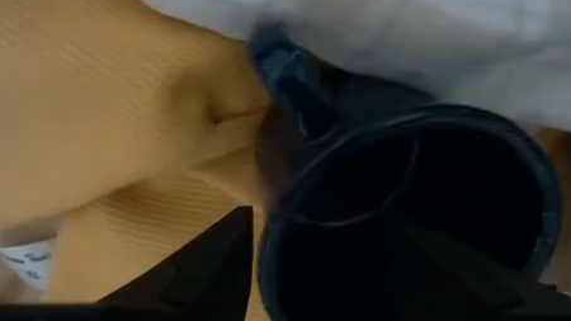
Prompt: Suppose a camera move to centre the yellow cloth near [70, 102] is too small. Which side of centre will the yellow cloth near [70, 102] still be on, right or left?
Response: Left

Prompt: If an object sitting exactly at the photo's centre swapped places with the white cloth near [524, 19], which way would the white cloth near [524, 19] move, left or right?
Response: Left

Prompt: Which sideways error, left or right from the camera's view, does the gripper have when the navy mug is the reference?
Response: Left

Prompt: For the navy mug to come late in a sideways sweep across the picture, which side should the sweep start on, right or left?
Response: Left

